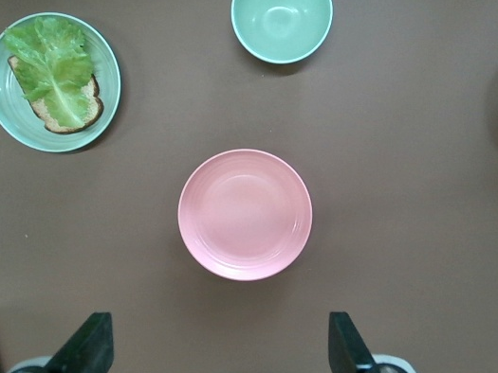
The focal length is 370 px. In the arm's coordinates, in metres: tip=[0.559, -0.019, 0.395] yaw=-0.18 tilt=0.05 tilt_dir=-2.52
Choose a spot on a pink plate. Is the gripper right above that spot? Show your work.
Pink plate: at (245, 205)
Where the gripper would land: (246, 190)
Gap right in the picture ≈ -0.003 m
Gap up in the picture ≈ -0.023 m
Picture right, in the arm's axes = (cos(yaw), sin(yaw)) = (cos(-0.18), sin(-0.18)) = (0.984, -0.179)
Picture up, in the arm's axes = (-sin(yaw), cos(yaw)) = (0.179, 0.984)
Move = gap right * picture right + gap up * picture up = -0.003 * (0.984, -0.179) + (-0.023) * (0.179, 0.984) = (-0.007, -0.022) m
Target = tip + move = (0.559, -0.019) + (-0.007, -0.022) = (0.552, -0.041) m
Length of the move = sqrt((-0.007)^2 + (-0.022)^2) = 0.023 m
Lined up (within 0.02 m)? 0.023 >= 0.02, so no
